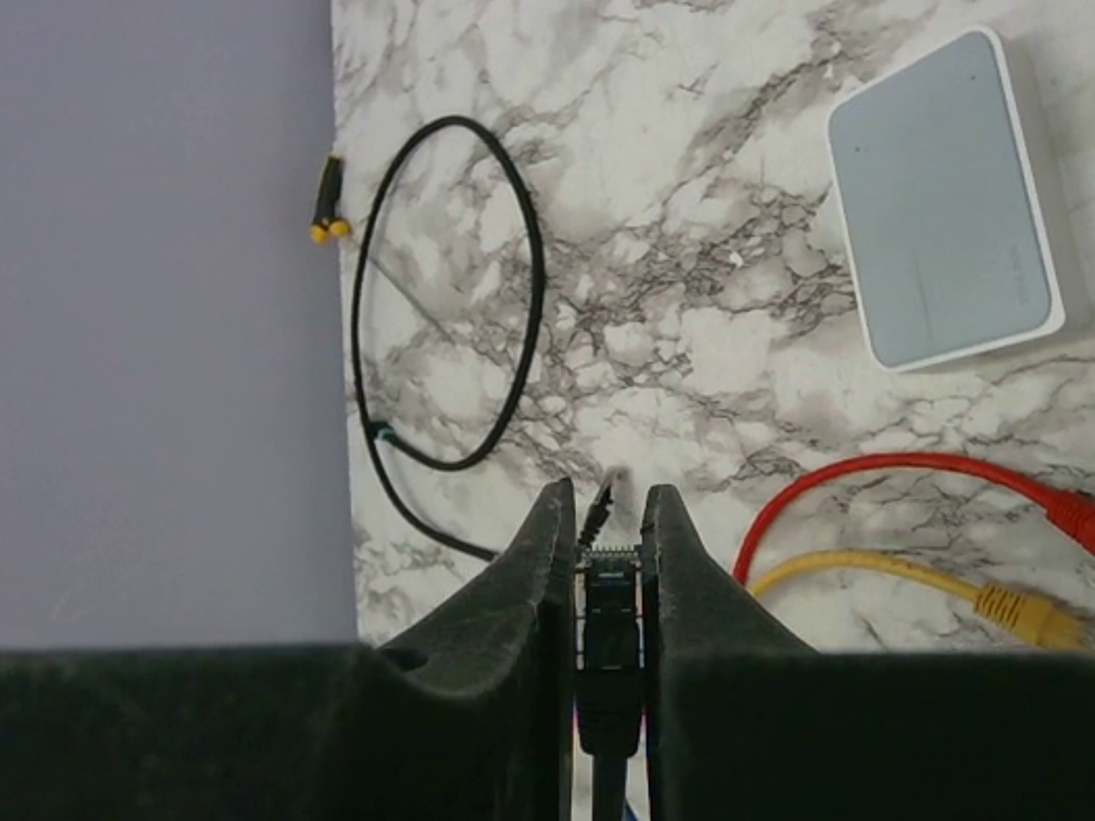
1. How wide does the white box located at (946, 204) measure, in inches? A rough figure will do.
3in
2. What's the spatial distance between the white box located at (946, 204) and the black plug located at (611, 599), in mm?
200mm
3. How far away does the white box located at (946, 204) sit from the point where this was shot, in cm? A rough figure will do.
27cm
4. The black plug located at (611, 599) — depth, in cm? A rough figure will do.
12cm
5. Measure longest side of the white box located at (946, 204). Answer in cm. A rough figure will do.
10cm
